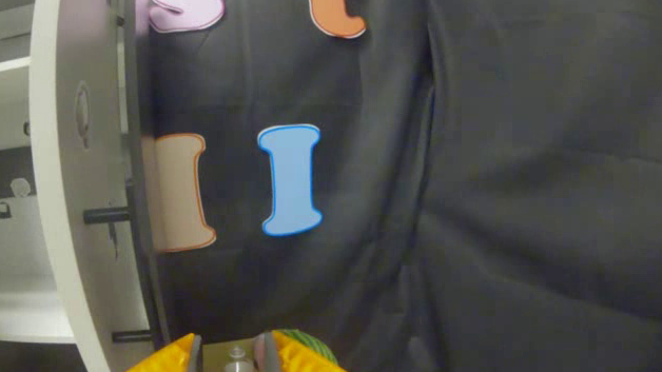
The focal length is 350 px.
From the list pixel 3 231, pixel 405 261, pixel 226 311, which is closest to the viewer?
pixel 3 231

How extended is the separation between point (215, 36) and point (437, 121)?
522 mm

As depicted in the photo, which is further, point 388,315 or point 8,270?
point 388,315

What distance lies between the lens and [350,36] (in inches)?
27.80

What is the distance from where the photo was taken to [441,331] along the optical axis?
76.4cm

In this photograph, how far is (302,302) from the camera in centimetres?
78.8

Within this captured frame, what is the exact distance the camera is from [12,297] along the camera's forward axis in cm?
38.8

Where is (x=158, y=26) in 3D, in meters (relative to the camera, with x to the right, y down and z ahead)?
(-0.318, -0.374, 0.549)

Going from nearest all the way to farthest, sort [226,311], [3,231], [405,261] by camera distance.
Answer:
[3,231] < [226,311] < [405,261]

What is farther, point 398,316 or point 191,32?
point 398,316

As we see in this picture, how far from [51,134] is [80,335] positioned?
123 millimetres

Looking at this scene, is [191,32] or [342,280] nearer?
[191,32]

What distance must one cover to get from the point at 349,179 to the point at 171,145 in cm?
39.4

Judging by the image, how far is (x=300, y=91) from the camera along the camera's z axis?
69.2cm

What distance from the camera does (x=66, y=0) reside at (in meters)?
0.11

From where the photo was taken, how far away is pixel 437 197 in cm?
76.1

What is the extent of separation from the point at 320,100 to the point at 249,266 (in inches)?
17.33

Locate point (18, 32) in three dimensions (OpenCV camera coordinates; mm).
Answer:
(-586, -380, 396)

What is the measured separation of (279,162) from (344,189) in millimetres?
165

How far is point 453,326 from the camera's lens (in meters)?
0.72

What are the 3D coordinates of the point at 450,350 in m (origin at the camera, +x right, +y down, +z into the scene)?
(0.330, 0.441, 0.722)

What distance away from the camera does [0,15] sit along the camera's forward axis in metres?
0.30

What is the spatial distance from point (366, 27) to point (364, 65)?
10.9cm
